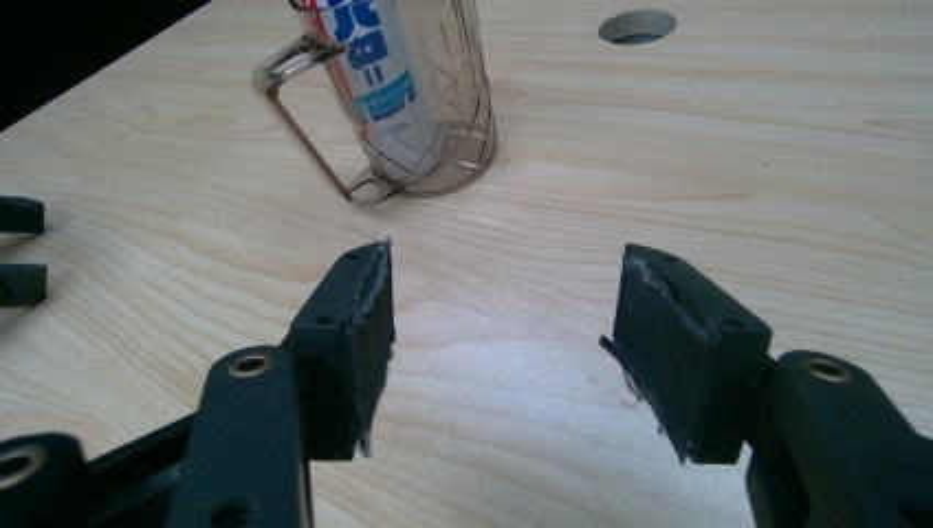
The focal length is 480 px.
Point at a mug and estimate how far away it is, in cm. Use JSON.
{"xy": [441, 133], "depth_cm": 22.5}
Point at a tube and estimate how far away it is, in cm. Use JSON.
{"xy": [368, 78], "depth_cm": 20.0}
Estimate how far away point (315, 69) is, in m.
0.39
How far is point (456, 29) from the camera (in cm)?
19.6
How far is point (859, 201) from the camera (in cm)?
19.0
